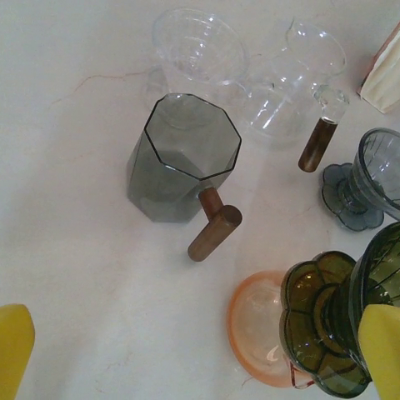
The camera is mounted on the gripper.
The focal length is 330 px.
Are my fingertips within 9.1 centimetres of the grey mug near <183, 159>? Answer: No
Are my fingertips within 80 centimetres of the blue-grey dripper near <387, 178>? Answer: Yes
